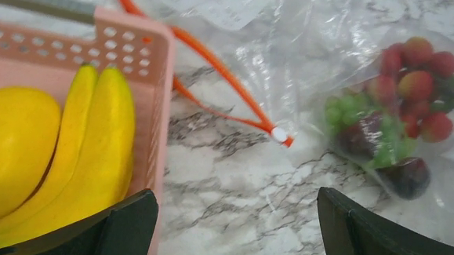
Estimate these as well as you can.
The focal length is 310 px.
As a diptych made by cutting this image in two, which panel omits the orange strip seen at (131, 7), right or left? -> right
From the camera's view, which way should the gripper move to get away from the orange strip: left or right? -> right
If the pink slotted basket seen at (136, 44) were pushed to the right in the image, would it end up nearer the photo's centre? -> yes
